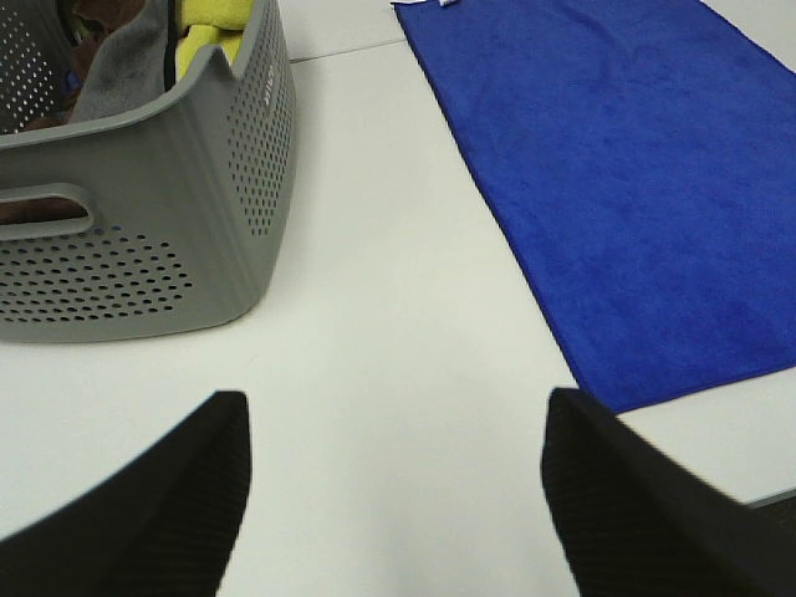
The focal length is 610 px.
The grey perforated basket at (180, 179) lies ahead of the gripper tips, along the gripper axis, by 242 millimeters.
The left/right gap between the gripper fingers and the grey perforated basket measures 117 millimeters to the left.
